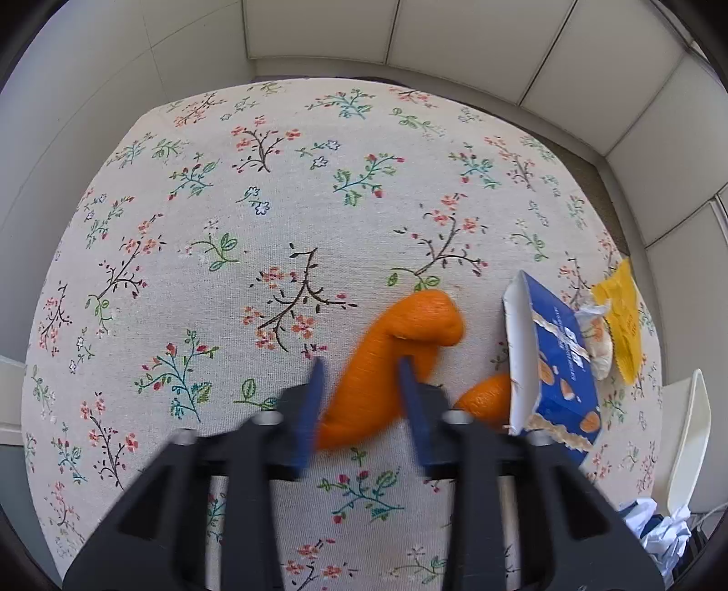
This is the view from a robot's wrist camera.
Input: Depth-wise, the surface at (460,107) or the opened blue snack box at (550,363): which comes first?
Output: Looks like the opened blue snack box at (550,363).
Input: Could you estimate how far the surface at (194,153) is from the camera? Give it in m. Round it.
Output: Close to 0.16 m.
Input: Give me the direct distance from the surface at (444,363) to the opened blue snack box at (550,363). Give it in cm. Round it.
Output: ~6 cm
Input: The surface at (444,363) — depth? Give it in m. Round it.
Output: Approximately 0.14 m.
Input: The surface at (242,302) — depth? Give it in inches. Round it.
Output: Around 5 in.
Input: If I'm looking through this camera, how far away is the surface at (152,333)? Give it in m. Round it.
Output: It's about 0.12 m away.
